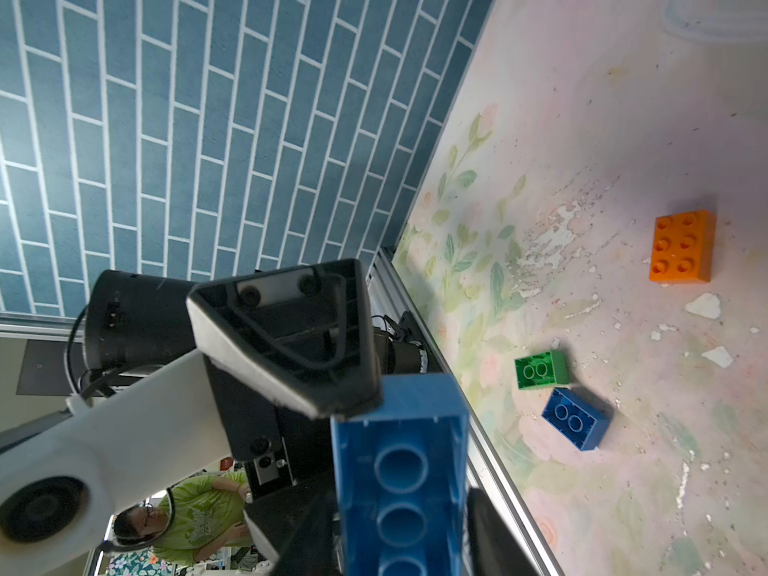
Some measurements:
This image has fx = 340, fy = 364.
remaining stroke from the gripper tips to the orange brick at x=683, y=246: 18.7 cm
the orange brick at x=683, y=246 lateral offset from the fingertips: 21.7 cm right
